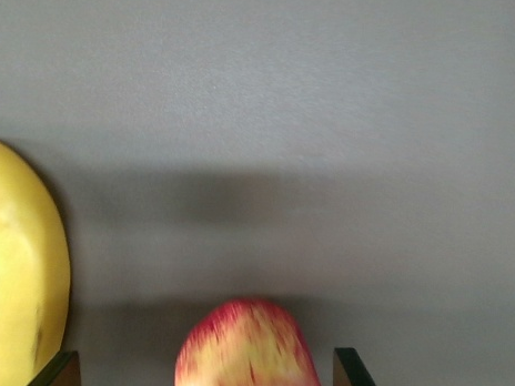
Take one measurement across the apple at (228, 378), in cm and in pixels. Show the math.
Physical size ≈ 6.4 cm
Opposite edges: (174, 378), (317, 378)
Size in the image = 317 − 174 = 143 px
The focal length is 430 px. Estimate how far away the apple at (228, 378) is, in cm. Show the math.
Depth = focal length × physical size / size in the image = 430 × 6.4 / 143 = 19.2 cm
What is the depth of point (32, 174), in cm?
21.9
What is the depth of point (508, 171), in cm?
22.5
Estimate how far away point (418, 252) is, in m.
0.231
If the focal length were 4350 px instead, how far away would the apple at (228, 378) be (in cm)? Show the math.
Depth = focal length × physical size / size in the image = 4350 × 6.4 / 143 = 194.7 cm
